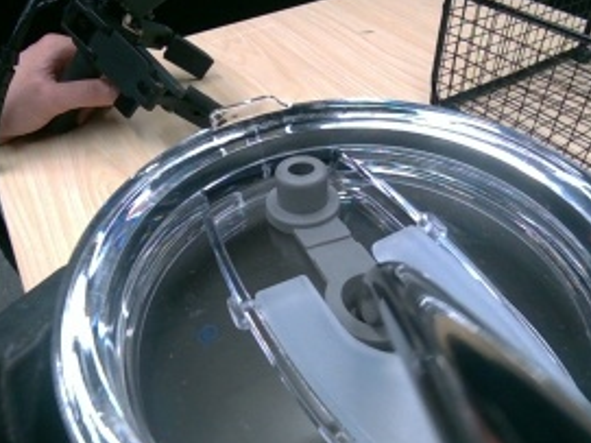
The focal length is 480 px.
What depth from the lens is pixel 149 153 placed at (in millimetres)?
377

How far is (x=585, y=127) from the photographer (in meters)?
0.364

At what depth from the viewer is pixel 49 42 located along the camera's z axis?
38.2 centimetres

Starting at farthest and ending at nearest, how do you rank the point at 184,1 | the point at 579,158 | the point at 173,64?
the point at 184,1, the point at 173,64, the point at 579,158

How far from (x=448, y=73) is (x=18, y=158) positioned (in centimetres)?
37.1

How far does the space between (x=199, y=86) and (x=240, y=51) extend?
3.11 inches

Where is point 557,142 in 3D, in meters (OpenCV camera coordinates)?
(0.198, -0.059, 0.351)

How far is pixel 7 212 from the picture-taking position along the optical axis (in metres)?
0.333

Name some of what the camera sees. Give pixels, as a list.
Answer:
- clear lid (378, 302)

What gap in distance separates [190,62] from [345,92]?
0.481 feet

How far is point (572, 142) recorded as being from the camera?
35.0 cm

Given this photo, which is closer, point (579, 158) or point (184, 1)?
point (579, 158)

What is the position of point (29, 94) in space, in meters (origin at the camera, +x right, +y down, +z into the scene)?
(-0.197, -0.094, 0.362)

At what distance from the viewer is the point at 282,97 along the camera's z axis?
42.9 centimetres

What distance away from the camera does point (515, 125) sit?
0.371m

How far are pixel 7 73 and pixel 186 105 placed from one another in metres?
0.120

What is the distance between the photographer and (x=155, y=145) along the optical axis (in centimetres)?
38.4

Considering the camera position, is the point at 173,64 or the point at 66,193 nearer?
the point at 66,193
